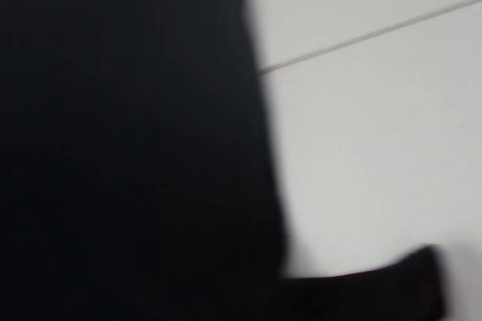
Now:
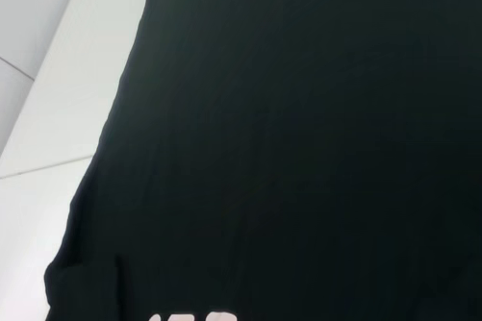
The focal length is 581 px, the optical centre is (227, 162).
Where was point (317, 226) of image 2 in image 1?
[12, 277]
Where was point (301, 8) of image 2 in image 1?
[3, 63]
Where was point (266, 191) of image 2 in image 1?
out of view
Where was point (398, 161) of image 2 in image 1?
[82, 206]
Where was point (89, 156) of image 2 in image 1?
out of view
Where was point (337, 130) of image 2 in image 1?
[32, 181]
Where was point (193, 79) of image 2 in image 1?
out of view
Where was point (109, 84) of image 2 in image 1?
out of view
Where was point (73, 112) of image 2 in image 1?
out of view
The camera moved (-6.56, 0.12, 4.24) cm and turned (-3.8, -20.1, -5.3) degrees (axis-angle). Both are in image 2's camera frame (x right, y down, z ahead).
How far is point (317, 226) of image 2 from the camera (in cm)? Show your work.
Same point in image 1: (12, 277)
Lens distortion: small
Corrected for the turn = (12, 277) rotated by (3.8, 20.1, 5.3) degrees = (219, 221)
Shift in x = 219 − 317 = -98 px
Pixels from centre = 219 − 227 = -8 px
Depth = (focal length × move right − pixels from centre × move ahead) / shift = (581 × (-6.56) − (-8) × 4.24) / (-98) = (-3811.36 − (-33.92)) / (-98) = -3777.44 / (-98) = 38.5 cm
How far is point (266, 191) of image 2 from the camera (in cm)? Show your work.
Same point in image 1: out of view, so can't triangulate
Depth ≈ 44.1 cm
